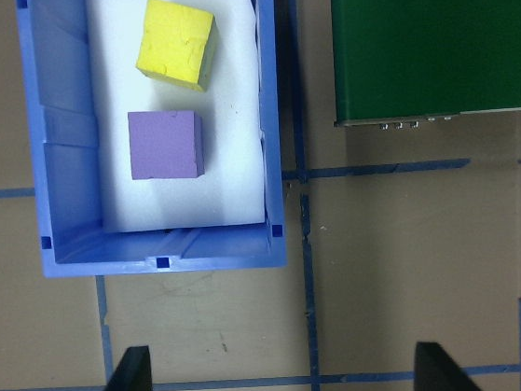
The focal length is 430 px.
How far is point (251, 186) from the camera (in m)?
0.452
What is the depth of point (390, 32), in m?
0.392
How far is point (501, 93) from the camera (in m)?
0.393
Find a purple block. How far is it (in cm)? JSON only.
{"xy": [165, 138], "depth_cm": 39.1}
